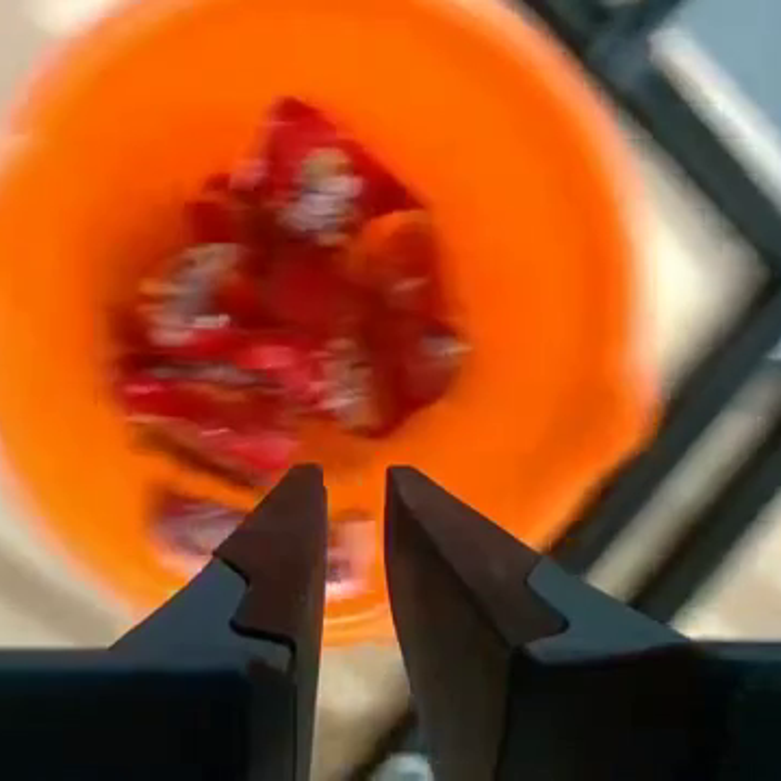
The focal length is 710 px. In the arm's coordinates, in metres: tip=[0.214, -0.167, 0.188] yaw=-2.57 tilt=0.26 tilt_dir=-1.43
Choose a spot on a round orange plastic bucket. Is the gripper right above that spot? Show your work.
Round orange plastic bucket: pixel (439, 77)
Where the gripper would land: (289, 391)
Gap right in the picture ≈ 0.033 m
Gap up in the picture ≈ 0.088 m
Picture right, in the arm's axes = (cos(yaw), sin(yaw)) = (cos(-2.57), sin(-2.57)) = (-0.841, -0.541)
Picture up, in the arm's axes = (-sin(yaw), cos(yaw)) = (0.541, -0.841)
Move = gap right * picture right + gap up * picture up = 0.033 * (-0.841, -0.541) + 0.088 * (0.541, -0.841) = (0.020, -0.092) m
Target = tip + move = (0.214, -0.167) + (0.020, -0.092) = (0.234, -0.259) m
Distance to move = sqrt(0.020^2 + (-0.092)^2) = 0.094 m
Lined up (within 0.02 m)? 0.094 >= 0.02, so no
